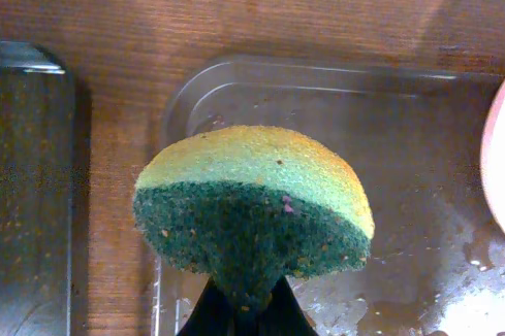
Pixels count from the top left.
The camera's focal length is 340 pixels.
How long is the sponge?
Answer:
5.4 cm
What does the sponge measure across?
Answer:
3.7 cm
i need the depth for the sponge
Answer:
7.2 cm
